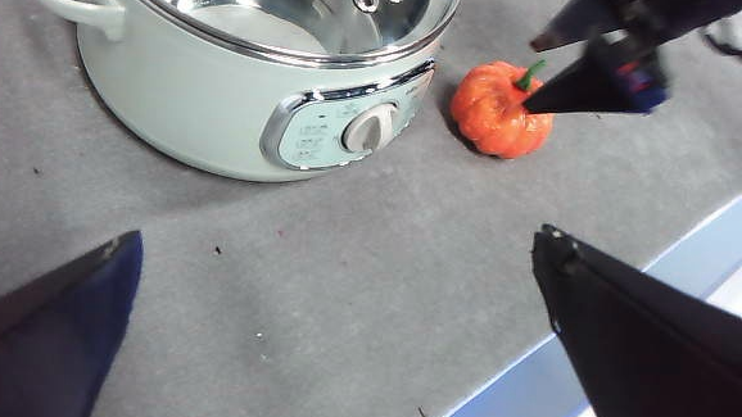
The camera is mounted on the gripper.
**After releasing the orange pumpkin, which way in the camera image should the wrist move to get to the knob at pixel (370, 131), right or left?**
left

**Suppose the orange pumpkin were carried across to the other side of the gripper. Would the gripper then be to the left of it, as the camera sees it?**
no

